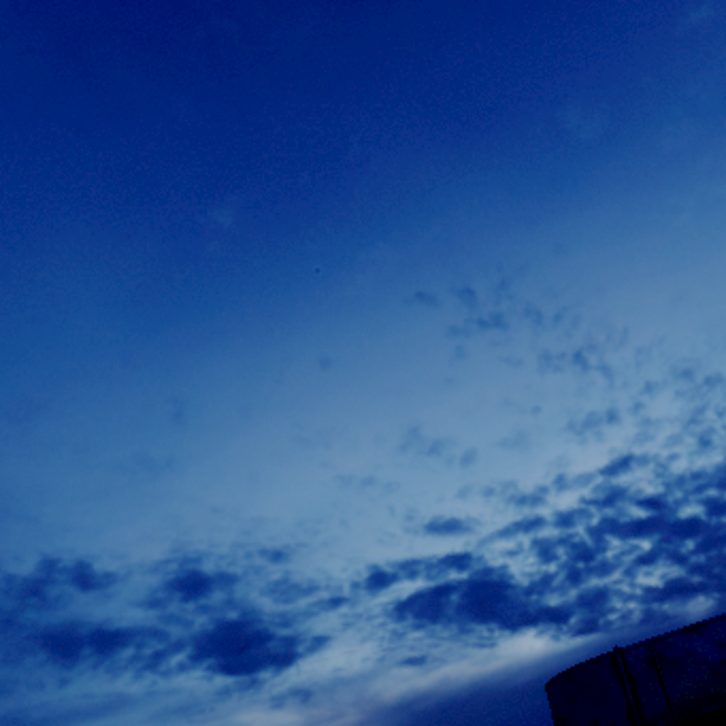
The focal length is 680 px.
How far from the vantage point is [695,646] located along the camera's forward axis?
332 cm

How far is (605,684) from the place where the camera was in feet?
11.5

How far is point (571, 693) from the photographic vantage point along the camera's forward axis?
3.66 metres

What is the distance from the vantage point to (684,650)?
131 inches

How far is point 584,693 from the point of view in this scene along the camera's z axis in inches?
141

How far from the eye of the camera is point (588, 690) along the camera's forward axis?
3.56 m
